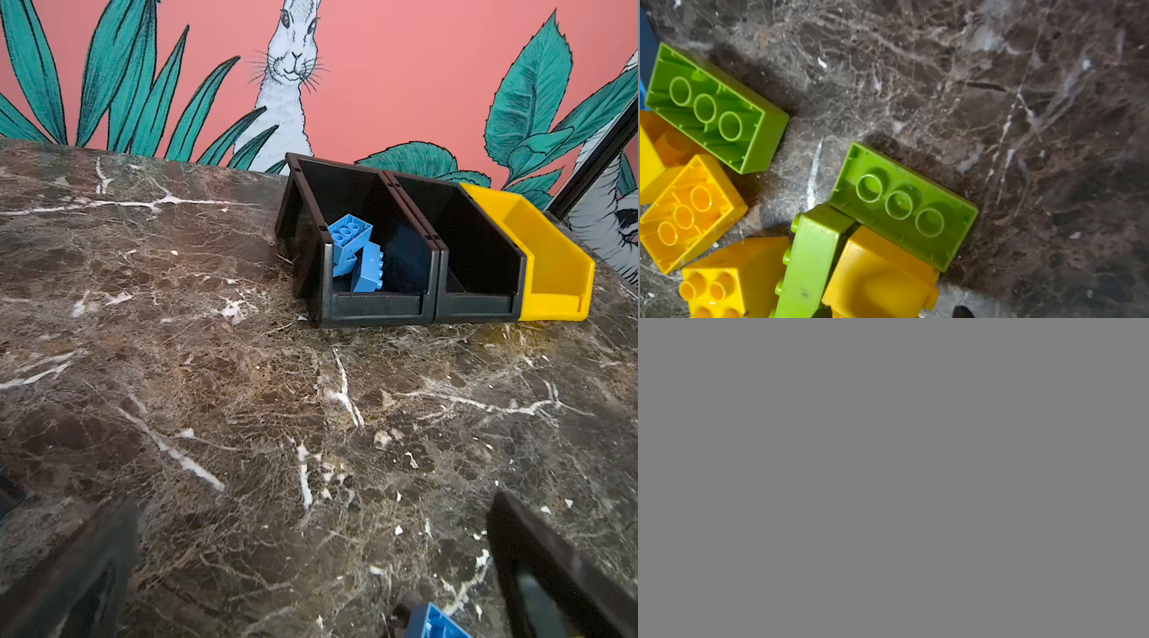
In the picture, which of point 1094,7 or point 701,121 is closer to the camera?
point 1094,7

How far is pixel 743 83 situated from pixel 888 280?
0.125 metres

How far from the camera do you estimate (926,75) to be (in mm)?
120

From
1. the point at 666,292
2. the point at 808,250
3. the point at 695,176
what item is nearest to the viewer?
the point at 808,250

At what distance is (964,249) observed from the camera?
12.1 centimetres

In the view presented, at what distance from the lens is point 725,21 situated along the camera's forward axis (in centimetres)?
13.9

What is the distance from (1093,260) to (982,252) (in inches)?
1.89

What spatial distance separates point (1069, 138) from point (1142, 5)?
0.172 feet

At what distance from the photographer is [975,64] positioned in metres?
0.116

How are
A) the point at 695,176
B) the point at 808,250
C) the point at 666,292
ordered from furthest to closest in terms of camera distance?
the point at 666,292, the point at 695,176, the point at 808,250

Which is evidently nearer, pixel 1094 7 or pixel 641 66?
pixel 1094 7

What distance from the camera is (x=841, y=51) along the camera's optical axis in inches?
5.01

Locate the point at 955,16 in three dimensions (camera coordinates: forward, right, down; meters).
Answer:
(0.116, 0.027, -0.059)

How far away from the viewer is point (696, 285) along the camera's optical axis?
0.104 meters

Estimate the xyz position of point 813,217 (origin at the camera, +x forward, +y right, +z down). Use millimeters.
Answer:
(106, -35, 24)

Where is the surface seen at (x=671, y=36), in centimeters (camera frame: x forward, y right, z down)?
(14.6, -12.9, -6.6)

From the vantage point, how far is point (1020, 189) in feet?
0.377

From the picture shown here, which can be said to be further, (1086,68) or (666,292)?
(666,292)

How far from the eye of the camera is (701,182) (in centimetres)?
12.7

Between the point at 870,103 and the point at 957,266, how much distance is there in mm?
88

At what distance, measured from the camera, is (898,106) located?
0.405ft

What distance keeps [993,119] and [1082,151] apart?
0.040 meters
